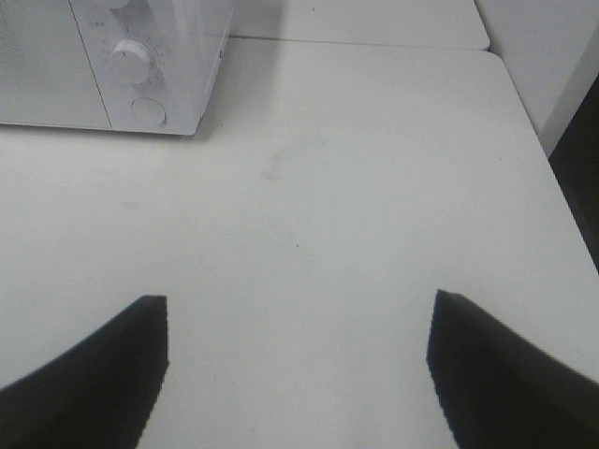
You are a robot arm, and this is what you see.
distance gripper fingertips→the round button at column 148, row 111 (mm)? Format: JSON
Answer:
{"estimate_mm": 435}
